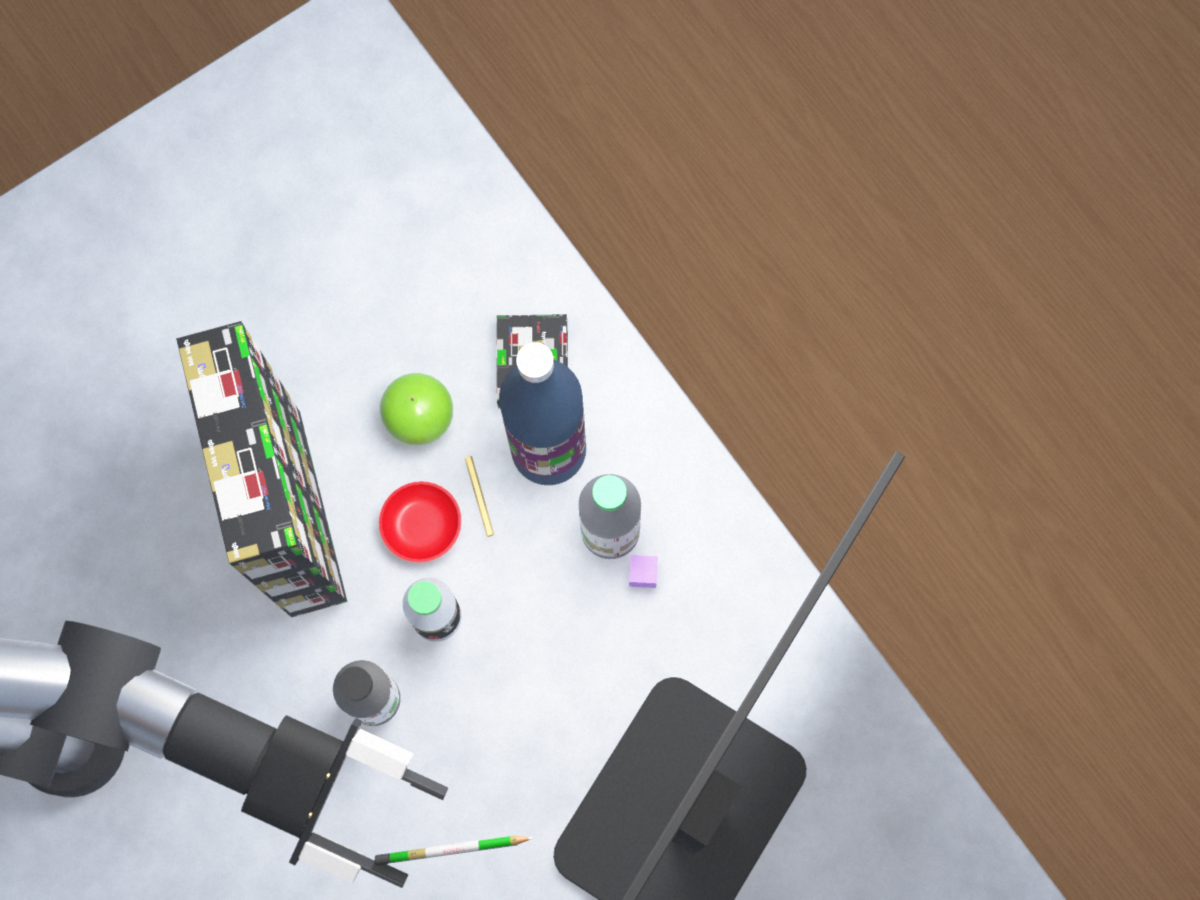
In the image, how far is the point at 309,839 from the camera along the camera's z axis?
4.495 feet

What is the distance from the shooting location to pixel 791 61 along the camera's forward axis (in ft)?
9.043

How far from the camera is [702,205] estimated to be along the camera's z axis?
2698 millimetres

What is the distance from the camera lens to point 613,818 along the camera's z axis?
5.510ft

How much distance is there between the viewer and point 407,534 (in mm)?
1756

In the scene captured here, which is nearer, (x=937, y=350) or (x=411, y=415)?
(x=411, y=415)

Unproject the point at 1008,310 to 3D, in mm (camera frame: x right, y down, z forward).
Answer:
(612, -209, 2651)

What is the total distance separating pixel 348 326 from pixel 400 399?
0.439 ft

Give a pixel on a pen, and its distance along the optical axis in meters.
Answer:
(450, 849), 1.369 meters

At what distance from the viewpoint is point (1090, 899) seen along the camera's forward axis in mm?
2439

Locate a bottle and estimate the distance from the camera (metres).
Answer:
(432, 609), 1.624 metres

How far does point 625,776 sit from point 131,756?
1.565 ft

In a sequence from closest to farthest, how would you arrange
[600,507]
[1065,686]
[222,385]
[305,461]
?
[222,385], [600,507], [305,461], [1065,686]

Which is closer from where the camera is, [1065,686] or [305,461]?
[305,461]

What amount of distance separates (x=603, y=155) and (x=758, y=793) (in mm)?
1305

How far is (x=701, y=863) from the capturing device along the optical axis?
5.473 feet

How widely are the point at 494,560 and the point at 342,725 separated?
21.7 cm

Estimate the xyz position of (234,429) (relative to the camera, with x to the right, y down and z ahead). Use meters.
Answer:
(-0.307, -0.017, 1.488)

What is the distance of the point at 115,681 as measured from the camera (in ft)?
4.403
